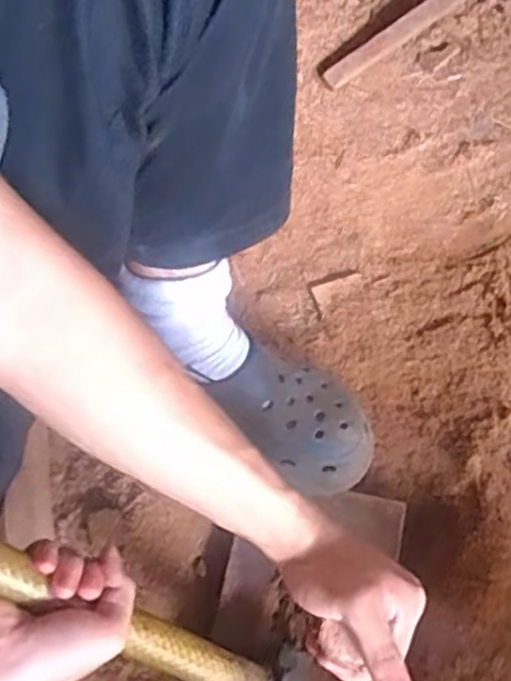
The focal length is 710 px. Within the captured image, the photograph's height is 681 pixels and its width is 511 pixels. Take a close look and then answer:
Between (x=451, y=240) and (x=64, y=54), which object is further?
(x=451, y=240)

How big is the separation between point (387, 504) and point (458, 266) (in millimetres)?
251

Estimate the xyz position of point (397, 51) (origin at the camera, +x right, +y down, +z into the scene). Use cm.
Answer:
(15.7, -31.9, 76.0)

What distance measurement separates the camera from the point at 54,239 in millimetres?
345

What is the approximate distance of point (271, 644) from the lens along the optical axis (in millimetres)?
583

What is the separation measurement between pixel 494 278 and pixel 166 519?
1.265 feet

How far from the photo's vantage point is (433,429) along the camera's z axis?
2.102ft

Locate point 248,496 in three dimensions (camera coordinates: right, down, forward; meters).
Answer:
(-0.003, 0.087, 0.400)

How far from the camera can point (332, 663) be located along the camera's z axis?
0.41 m

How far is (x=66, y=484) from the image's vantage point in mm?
660

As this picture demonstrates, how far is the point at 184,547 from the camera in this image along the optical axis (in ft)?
2.01

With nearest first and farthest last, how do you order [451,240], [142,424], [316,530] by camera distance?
1. [142,424]
2. [316,530]
3. [451,240]

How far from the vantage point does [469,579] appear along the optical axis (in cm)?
58.2

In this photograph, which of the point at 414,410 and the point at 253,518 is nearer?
the point at 253,518

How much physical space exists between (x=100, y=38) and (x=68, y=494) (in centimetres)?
44.2

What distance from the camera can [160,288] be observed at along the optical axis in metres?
0.51

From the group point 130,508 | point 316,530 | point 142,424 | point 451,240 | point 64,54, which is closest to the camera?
point 64,54

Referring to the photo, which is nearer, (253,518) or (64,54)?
(64,54)

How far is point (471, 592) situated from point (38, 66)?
50.0 centimetres

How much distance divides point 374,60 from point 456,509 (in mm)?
479

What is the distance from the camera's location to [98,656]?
1.330ft

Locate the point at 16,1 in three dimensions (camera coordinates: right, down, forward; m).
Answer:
(-0.106, -0.152, 0.321)

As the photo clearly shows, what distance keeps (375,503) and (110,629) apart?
0.27m
